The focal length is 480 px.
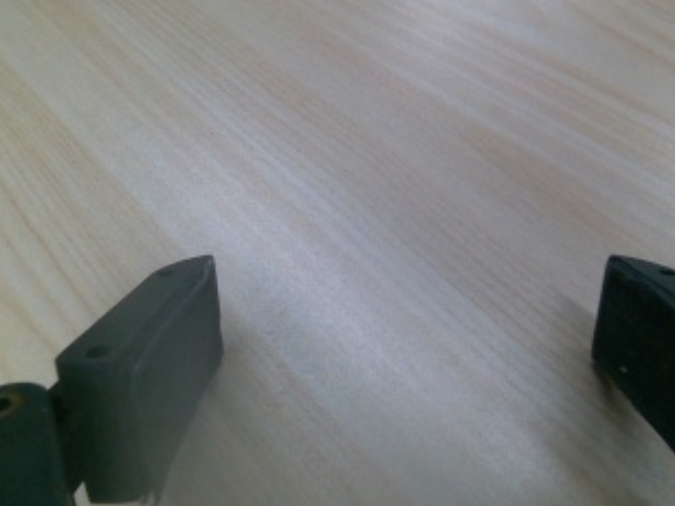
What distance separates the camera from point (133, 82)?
149 millimetres

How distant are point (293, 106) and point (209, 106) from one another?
0.025 metres

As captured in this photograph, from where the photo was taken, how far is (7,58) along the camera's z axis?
0.520 feet

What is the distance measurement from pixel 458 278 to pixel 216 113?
0.275ft

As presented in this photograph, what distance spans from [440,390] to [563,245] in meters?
0.047

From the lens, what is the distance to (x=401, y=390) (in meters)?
0.099

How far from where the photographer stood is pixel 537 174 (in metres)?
0.122

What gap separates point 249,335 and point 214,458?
0.026 meters

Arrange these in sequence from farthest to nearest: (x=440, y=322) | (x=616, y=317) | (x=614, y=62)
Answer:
(x=614, y=62) > (x=440, y=322) > (x=616, y=317)

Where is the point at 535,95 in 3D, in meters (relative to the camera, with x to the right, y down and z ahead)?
(0.058, -0.046, 0.136)

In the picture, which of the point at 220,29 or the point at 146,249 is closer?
the point at 146,249

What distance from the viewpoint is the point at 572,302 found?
10.5 centimetres

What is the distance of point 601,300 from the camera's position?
0.274 ft

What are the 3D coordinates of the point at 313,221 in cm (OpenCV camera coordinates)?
(-0.6, -0.8, 12.1)

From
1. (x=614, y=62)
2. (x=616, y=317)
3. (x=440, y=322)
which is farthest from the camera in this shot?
(x=614, y=62)

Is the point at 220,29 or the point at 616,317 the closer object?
the point at 616,317

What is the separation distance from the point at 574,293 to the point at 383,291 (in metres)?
0.044

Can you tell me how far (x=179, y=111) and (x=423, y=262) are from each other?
0.085 metres

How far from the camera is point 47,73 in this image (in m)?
0.154

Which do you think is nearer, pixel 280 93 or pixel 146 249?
pixel 146 249

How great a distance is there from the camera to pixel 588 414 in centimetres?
9.4

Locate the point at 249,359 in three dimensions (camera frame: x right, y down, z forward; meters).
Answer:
(-0.019, 0.023, 0.105)

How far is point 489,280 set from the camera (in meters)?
0.109
